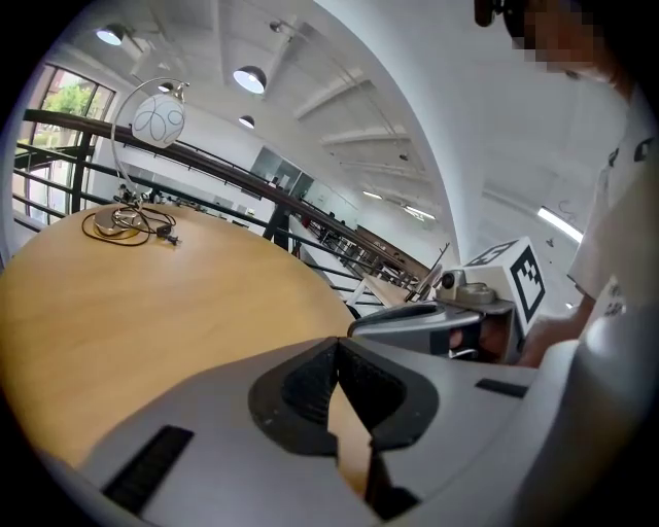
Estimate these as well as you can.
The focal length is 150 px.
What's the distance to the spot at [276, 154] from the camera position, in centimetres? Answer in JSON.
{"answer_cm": 504.6}
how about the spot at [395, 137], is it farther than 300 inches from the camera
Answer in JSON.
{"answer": false}
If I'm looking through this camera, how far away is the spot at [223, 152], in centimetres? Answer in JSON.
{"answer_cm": 399.8}
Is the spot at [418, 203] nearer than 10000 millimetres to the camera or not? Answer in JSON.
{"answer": true}
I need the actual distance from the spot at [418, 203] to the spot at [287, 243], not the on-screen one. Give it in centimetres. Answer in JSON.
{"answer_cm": 484.0}
